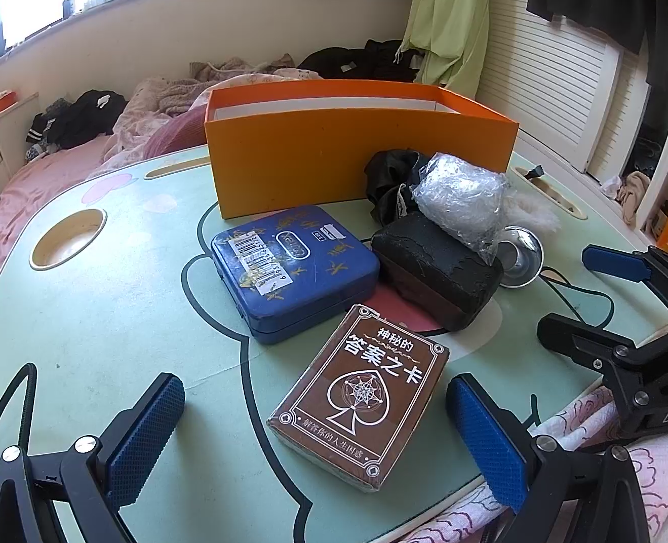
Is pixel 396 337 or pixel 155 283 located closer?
pixel 396 337

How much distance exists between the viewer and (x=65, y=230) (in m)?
0.196

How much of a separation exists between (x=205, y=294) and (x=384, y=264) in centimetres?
9.7

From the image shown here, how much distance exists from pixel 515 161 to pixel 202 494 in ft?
1.478

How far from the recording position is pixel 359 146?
195 mm

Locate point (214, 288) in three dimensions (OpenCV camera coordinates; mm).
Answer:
(-66, 9, 164)

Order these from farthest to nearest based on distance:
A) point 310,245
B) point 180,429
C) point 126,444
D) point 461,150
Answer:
1. point 461,150
2. point 310,245
3. point 180,429
4. point 126,444

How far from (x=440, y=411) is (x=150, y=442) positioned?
111 millimetres

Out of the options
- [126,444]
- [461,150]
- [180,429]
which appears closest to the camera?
[126,444]

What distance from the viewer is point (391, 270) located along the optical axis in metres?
0.152

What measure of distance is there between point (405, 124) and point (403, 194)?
57mm

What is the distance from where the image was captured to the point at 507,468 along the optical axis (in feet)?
0.201

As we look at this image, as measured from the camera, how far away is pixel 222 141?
163 mm

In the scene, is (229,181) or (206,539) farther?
(229,181)

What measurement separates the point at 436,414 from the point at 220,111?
292mm

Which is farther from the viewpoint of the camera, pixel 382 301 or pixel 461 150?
pixel 461 150

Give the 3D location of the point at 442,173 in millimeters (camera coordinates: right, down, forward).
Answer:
(58, -53, 154)

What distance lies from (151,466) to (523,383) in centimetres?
16.0

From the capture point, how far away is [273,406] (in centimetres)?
11.6

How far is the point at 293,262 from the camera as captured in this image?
14.5cm

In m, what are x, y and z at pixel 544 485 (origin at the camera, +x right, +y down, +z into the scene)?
(0.050, 0.047, 0.046)

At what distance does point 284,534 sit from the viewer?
7.8cm

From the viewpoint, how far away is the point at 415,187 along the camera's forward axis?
0.165m
